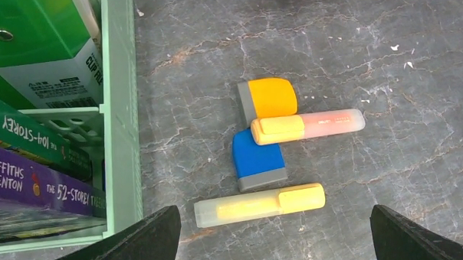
At its longest, the yellow highlighter near (260,205) measures roughly 12 centimeters.
The straight-line distance between the pink highlighter near (309,126) and the yellow highlighter near (260,205) is 8 centimeters.
